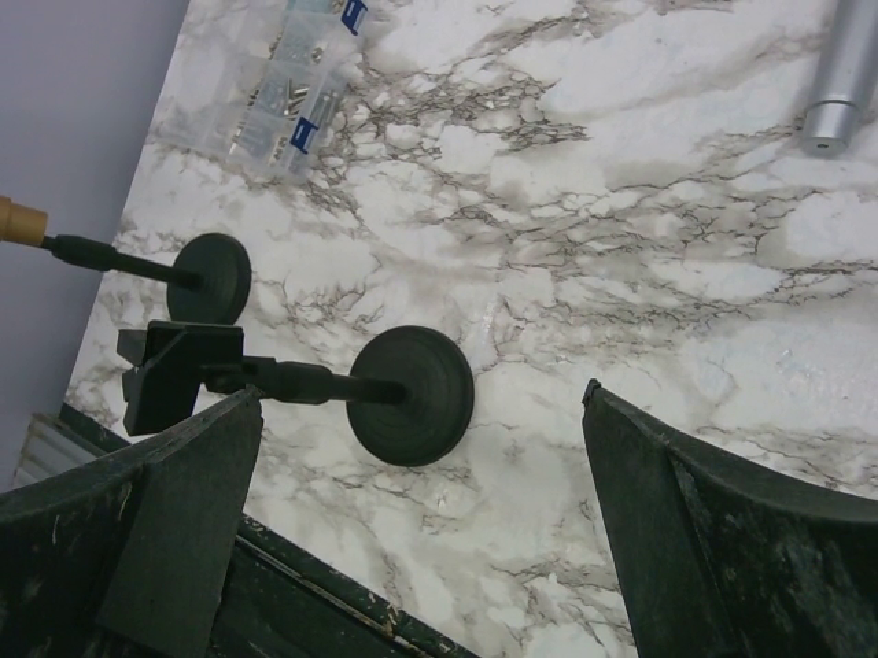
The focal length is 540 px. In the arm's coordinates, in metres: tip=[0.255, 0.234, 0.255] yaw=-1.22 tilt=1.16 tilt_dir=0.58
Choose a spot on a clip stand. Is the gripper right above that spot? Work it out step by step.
Clip stand: at (406, 391)
Where the gripper would land: (601, 434)
Gap right in the image ~ -0.139 m
Gap up in the image ~ 0.037 m
Image right, in the arm's axes = (cos(yaw), sin(yaw)) = (cos(-1.22), sin(-1.22)) = (0.344, -0.939)
Image up, in the arm's axes = (-sin(yaw), cos(yaw)) = (0.939, 0.344)
Move = gap right * image right + gap up * image up = -0.139 * (0.344, -0.939) + 0.037 * (0.939, 0.344) = (-0.013, 0.143) m
New position = tip + move = (0.255, 0.234) + (-0.013, 0.143) = (0.242, 0.377) m
Distance to move = sqrt((-0.013)**2 + 0.143**2) = 0.144 m
Lined up (within 0.02 m)? 0.144 >= 0.02, so no
